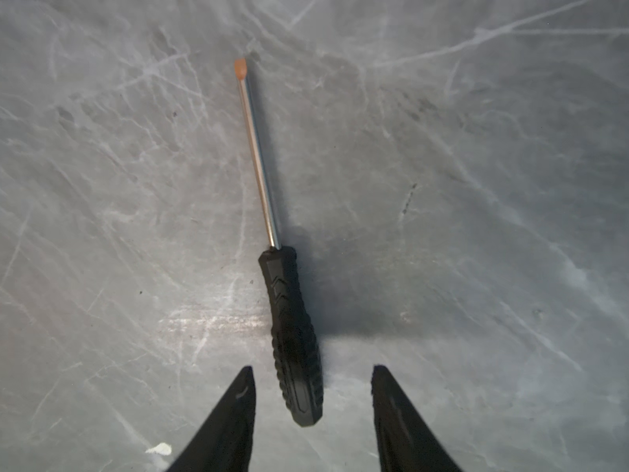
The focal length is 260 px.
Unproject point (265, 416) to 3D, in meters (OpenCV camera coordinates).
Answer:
(-0.024, 0.085, 0.135)

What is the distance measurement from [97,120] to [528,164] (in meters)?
0.18

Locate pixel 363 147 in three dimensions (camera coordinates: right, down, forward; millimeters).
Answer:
(21, -35, 110)

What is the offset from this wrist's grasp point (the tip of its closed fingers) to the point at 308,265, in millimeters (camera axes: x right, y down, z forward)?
(-4, -37, 24)

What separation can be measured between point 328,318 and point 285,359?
25 millimetres

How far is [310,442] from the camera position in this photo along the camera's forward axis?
137mm

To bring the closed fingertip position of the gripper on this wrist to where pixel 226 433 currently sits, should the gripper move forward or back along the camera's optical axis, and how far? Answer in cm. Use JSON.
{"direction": "back", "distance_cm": 2.9}

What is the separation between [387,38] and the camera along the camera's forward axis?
10.3cm

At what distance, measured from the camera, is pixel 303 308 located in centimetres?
11.8

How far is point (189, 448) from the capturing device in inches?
2.46

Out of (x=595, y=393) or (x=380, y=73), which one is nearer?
(x=380, y=73)

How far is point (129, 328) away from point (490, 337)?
0.17m

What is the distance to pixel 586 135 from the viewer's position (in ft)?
0.35

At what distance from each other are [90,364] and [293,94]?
0.15 metres

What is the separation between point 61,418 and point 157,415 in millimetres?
51

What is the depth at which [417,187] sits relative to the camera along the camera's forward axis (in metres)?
0.11

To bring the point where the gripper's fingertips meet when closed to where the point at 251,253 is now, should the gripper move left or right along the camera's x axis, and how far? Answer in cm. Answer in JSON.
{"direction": "left", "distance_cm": 3.0}

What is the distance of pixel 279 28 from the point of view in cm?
10.4

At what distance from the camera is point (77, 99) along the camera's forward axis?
0.11 meters

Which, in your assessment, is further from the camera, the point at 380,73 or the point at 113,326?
the point at 113,326

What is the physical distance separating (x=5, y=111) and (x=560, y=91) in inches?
9.06

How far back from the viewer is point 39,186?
118mm

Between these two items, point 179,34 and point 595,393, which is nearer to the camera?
point 179,34

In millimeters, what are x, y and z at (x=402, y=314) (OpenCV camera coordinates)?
(41, 33, 122)

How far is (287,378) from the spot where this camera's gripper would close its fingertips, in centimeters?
2.2
